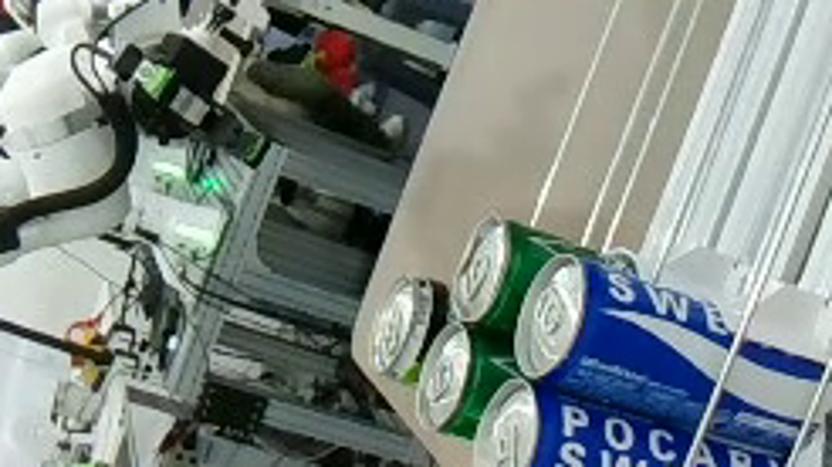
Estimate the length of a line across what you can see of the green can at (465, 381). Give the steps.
Actual span ≈ 4.6 cm
Edges: (439, 427), (490, 339)
Apparent span = √((490 - 439)² + (427 - 339)²) = 102 px
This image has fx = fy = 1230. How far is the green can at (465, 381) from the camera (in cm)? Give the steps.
Depth = focal length · actual span / apparent span = 1230 · 4.6 / 102 = 55.5 cm
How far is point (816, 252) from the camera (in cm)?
56.1
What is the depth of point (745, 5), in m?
0.701
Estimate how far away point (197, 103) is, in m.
0.996
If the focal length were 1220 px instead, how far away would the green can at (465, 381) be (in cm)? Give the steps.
Depth = focal length · actual span / apparent span = 1220 · 4.6 / 102 = 55.0 cm
